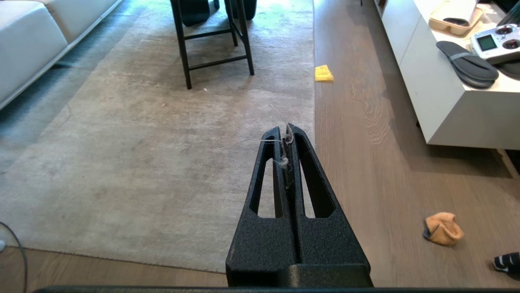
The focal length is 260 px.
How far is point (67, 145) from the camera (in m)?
1.339
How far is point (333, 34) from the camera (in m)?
1.947
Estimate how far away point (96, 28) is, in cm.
211.9
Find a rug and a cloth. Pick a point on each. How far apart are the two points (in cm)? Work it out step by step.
Rug: at (123, 191), depth: about 116.1 cm
Cloth: at (443, 233), depth: about 95.9 cm
Difference in the image plane: about 129.1 cm
Depth difference = 116.1 - 95.9 = 20.2 cm
Distance = sqrt(difference in the image plane^2 + depth difference^2) = sqrt(129.1^2 + 20.2^2) = 130.7 cm
